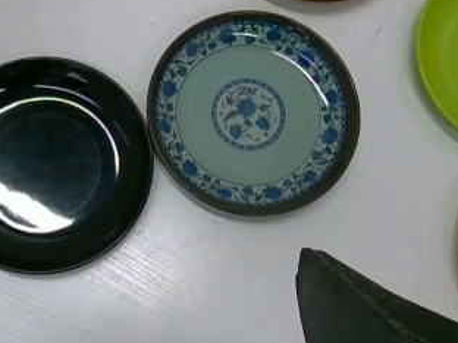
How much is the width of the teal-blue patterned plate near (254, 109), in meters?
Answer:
About 0.149 meters, judging by the image.
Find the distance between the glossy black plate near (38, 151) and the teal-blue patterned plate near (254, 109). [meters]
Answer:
approx 0.156 meters
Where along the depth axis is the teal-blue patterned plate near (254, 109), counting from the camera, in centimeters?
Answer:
41.6 centimeters from the camera.
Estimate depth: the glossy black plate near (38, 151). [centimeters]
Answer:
About 39.7 centimeters.
